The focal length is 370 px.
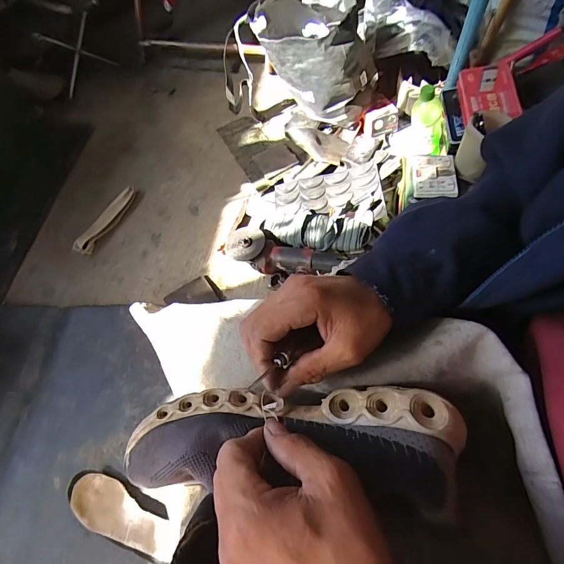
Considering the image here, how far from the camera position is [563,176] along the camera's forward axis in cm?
25.4

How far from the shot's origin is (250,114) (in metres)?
1.013

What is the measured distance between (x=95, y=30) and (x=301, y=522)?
3.846 ft

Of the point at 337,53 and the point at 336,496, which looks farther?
the point at 337,53

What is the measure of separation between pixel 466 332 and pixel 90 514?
2.292 feet

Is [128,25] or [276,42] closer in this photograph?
[276,42]

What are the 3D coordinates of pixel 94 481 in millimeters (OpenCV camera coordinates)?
(-339, 360, 666)

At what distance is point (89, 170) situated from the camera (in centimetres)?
93.1

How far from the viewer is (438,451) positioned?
261 mm

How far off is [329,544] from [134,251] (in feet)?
2.791

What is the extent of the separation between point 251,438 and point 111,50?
1139mm

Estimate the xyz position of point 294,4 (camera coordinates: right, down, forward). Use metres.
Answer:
(0.024, -0.546, 0.725)

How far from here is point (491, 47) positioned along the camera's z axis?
0.753 m

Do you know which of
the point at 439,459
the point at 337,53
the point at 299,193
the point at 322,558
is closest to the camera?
the point at 322,558

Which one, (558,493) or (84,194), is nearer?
(558,493)

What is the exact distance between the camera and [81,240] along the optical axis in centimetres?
90.4

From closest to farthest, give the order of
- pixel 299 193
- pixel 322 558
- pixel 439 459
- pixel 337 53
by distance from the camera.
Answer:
pixel 322 558 → pixel 439 459 → pixel 337 53 → pixel 299 193

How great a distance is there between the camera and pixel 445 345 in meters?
0.295

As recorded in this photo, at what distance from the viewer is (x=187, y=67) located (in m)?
1.066

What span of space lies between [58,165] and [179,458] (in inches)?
39.69

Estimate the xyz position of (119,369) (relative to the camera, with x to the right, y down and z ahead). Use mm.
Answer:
(-352, 189, 799)

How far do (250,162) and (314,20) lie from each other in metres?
0.349

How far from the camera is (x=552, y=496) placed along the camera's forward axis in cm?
26.1
